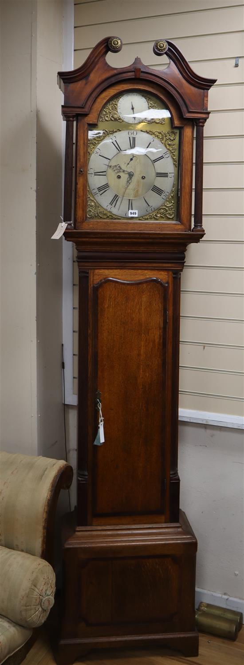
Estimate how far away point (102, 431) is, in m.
1.705
